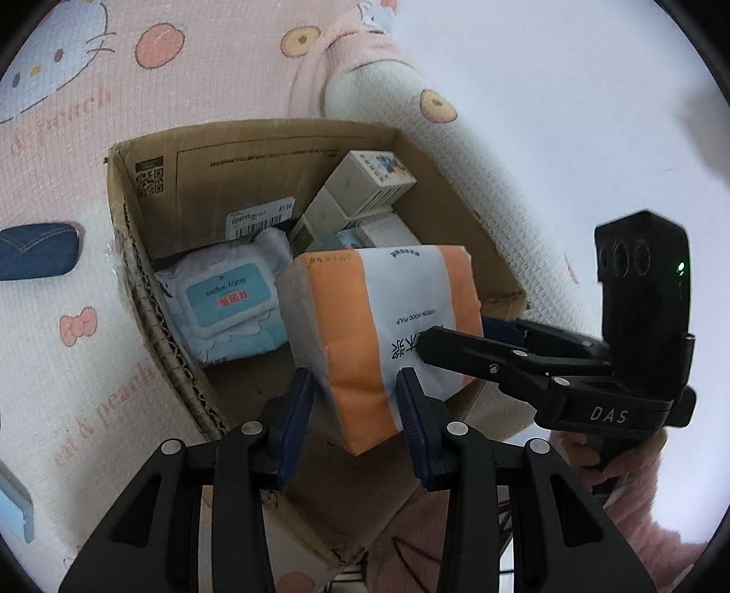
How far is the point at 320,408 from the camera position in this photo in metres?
0.123

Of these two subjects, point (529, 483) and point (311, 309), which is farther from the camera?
point (311, 309)

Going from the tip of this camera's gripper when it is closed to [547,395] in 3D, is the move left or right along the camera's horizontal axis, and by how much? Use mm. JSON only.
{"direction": "right", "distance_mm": 84}

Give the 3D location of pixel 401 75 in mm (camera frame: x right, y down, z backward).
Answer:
(54, -296, -270)

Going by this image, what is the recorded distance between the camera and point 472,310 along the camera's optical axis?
159 mm

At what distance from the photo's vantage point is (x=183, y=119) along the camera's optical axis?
0.843 ft

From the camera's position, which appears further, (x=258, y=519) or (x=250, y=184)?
(x=250, y=184)

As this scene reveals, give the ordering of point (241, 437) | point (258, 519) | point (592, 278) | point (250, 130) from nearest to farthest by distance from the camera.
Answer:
point (258, 519) → point (241, 437) → point (250, 130) → point (592, 278)

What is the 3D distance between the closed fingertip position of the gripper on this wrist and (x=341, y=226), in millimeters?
183

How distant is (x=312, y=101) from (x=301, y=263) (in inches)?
14.29

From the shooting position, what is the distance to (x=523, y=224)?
0.270 meters

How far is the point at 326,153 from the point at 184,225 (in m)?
0.147

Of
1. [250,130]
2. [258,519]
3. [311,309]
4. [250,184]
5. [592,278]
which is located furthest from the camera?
[592,278]

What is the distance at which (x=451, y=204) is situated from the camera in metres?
0.285

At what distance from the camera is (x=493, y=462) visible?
0.207ft

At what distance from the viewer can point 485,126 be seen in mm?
287

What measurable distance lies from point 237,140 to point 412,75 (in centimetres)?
26.0

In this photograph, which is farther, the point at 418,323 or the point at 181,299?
the point at 181,299

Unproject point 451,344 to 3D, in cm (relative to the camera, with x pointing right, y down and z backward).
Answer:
(4.3, 1.9, -12.7)

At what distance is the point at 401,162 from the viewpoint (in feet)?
0.926

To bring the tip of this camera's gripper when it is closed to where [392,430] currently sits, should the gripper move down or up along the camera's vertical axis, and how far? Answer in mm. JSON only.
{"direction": "down", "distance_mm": 26}

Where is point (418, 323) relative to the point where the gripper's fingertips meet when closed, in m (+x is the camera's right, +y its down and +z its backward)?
(0.028, -0.026, -0.003)

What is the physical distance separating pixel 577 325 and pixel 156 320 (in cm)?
39.2

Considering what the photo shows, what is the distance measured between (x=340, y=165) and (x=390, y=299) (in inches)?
7.23

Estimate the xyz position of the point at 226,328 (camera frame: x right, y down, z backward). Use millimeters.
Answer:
(-120, 22, -233)

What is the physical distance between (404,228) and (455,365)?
8.41 inches

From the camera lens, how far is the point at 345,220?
10.59 inches
